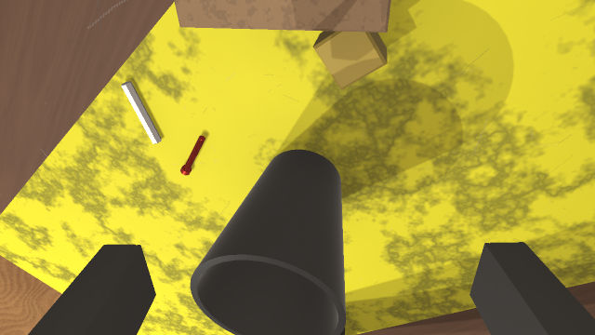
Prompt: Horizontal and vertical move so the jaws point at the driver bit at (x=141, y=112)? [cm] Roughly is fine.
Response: Roughly 9 cm to the left and 0 cm up.

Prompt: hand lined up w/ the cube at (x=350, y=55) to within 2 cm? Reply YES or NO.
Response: NO

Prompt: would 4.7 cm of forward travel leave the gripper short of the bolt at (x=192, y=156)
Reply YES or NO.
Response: YES

